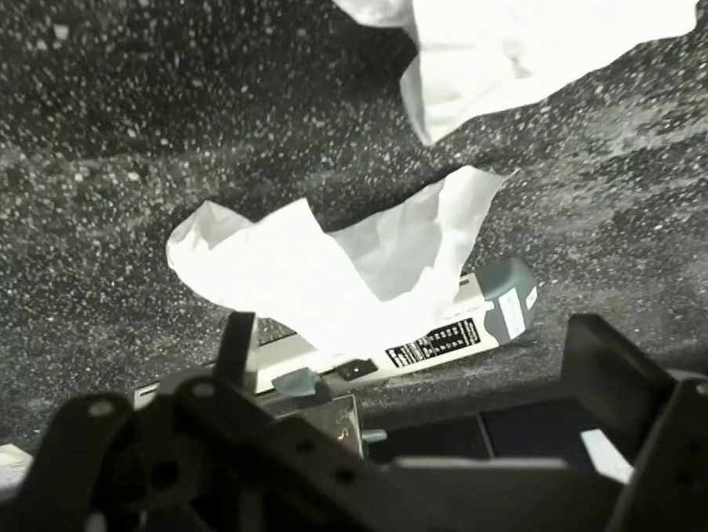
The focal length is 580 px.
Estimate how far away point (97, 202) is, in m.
0.280
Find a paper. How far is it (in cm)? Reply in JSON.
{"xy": [354, 285], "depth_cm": 23.1}
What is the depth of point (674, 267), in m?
0.421
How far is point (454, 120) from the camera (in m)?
0.216
